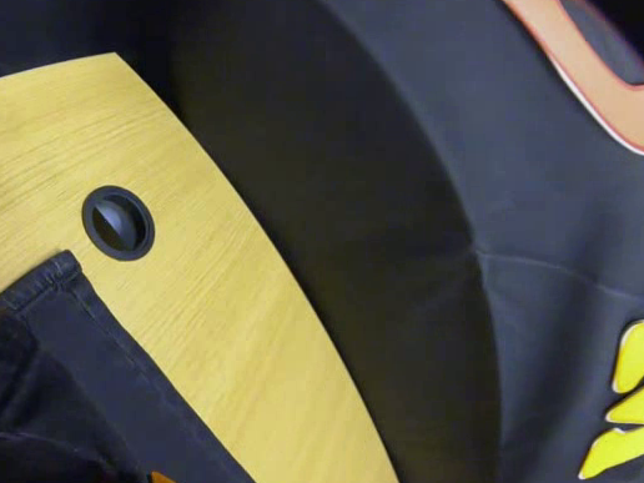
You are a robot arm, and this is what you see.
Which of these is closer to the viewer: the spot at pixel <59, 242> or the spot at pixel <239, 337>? the spot at pixel <59, 242>
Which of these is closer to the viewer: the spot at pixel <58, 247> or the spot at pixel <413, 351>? the spot at pixel <58, 247>
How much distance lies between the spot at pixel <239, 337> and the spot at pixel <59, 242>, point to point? 15.8 cm
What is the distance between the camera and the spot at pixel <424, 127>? 27.8 cm
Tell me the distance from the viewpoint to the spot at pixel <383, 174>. 30.7 cm
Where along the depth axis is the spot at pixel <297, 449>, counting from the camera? 31.5 cm
